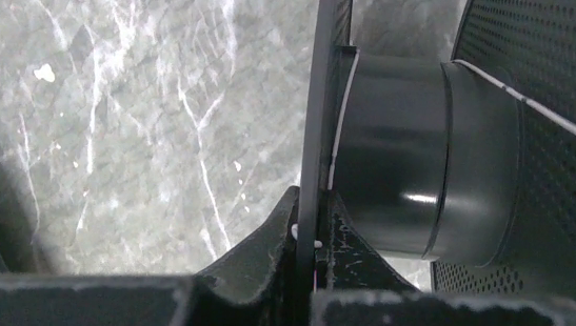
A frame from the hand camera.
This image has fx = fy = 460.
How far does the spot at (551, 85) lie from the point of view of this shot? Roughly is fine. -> 5 in
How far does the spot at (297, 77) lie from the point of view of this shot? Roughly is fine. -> 11 in
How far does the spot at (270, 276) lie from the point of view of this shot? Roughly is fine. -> 3 in
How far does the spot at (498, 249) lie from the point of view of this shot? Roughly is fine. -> 6 in
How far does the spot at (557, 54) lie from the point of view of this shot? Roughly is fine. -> 5 in
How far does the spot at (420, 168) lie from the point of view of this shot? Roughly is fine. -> 6 in
